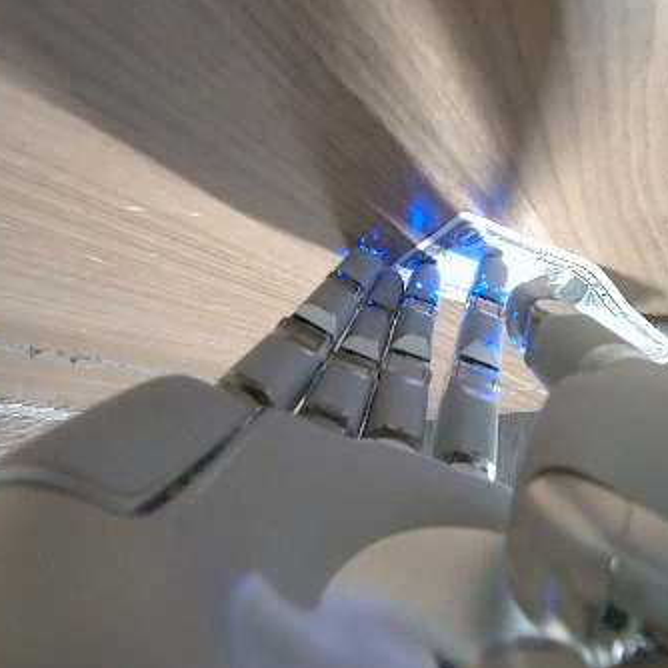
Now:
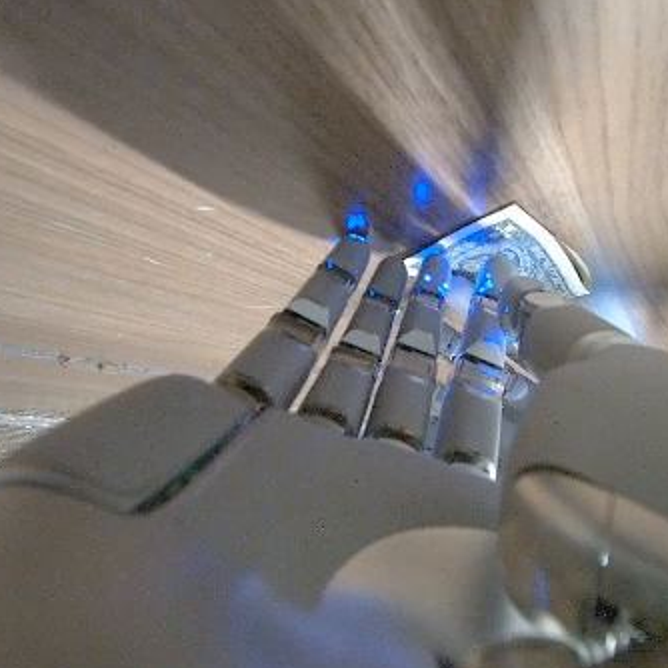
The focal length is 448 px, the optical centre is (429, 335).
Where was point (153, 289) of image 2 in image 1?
[105, 287]
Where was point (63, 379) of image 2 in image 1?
[40, 370]
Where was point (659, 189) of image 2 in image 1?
[616, 201]
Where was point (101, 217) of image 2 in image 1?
[30, 213]
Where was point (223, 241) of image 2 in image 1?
[163, 241]
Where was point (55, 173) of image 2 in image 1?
out of view
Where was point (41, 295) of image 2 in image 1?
out of view
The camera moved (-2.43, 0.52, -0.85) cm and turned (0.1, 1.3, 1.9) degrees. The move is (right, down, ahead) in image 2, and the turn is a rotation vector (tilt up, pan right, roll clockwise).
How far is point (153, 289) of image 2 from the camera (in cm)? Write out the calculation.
Same point in image 1: (105, 287)
Lens distortion: small
Corrected for the turn = (105, 287) rotated by (-0.1, -1.3, -1.9) degrees = (88, 298)
Shift in x = 88 - 153 = -65 px
Pixels from centre = 88 - 429 = -341 px
Depth = (focal length * move right - pixels from centre * move ahead) / shift = (448 * (-2.43) - (-341) * (-0.85)) / (-65) = (-1088.64 - 289.85) / (-65) = -1378.49 / (-65) = 21.2 cm
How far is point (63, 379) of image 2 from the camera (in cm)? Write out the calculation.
Same point in image 1: (40, 370)
Lens distortion: small
Corrected for the turn = (40, 370) rotated by (-0.1, -1.3, -1.9) degrees = (23, 385)
Shift in x = 23 - 63 = -40 px
Pixels from centre = 23 - 429 = -406 px
Depth = (focal length * move right - pixels from centre * move ahead) / shift = (448 * (-2.43) - (-406) * (-0.85)) / (-40) = (-1088.64 - 345.1) / (-40) = -1433.74 / (-40) = 35.8 cm
